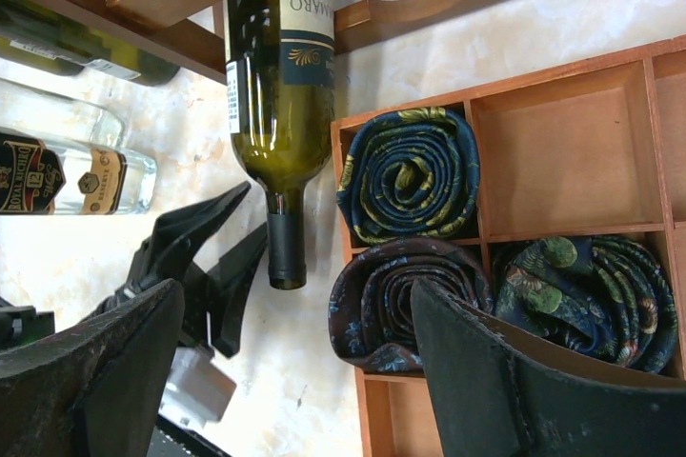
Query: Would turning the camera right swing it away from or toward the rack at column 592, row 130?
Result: toward
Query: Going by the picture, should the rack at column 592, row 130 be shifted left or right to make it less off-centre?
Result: left
